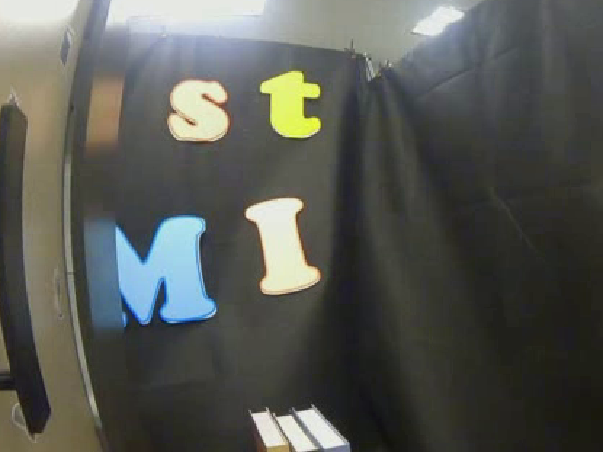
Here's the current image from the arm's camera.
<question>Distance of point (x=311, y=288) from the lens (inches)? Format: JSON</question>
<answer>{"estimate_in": 47.6}</answer>
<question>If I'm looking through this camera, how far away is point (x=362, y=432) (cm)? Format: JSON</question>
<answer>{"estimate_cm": 112.5}</answer>
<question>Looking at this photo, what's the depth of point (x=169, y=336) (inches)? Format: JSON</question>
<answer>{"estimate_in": 42.4}</answer>
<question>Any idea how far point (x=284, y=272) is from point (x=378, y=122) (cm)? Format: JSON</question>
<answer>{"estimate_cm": 59.1}</answer>
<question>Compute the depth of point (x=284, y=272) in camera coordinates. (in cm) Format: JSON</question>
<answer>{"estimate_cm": 120.1}</answer>
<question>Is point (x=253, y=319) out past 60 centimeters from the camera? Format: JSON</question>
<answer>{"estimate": true}</answer>
